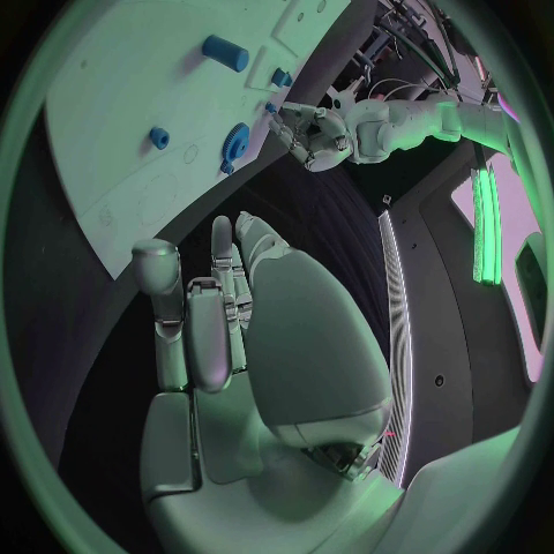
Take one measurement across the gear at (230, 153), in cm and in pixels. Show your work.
Actual size ≈ 7.7 cm
Edges: (222, 171), (245, 125)
Size in the image = √((245 − 222)² + (171 − 125)²) = 51 px
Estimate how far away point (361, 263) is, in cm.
144.5
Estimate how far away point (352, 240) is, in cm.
145.5
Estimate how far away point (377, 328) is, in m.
1.32
